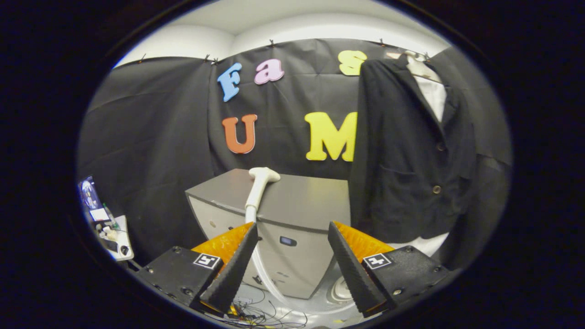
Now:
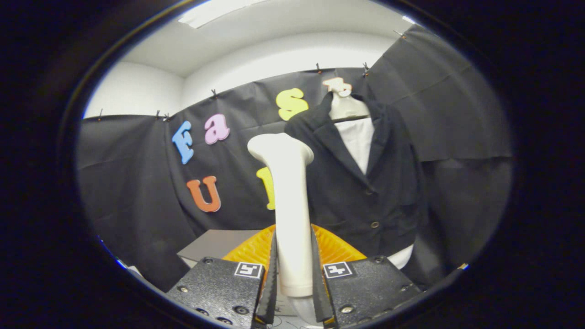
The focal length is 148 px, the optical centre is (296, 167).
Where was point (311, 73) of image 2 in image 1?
[375, 44]
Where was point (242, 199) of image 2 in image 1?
[281, 144]
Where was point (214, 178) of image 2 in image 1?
[255, 116]
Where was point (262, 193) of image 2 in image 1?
[304, 140]
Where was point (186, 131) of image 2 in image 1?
[235, 72]
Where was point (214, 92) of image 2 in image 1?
[271, 42]
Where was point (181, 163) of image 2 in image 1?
[222, 100]
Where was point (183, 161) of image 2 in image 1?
[225, 99]
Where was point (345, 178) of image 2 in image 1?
[422, 124]
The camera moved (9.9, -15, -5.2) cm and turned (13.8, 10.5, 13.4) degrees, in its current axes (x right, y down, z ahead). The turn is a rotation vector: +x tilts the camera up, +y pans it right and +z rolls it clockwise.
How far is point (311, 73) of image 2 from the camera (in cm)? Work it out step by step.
Same point in image 1: (375, 44)
Lens distortion: too large to triangulate
Depth by eye ≈ 86.5 cm
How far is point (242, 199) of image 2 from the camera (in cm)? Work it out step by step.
Same point in image 1: (281, 144)
Lens distortion: too large to triangulate
Depth by eye ≈ 91.3 cm
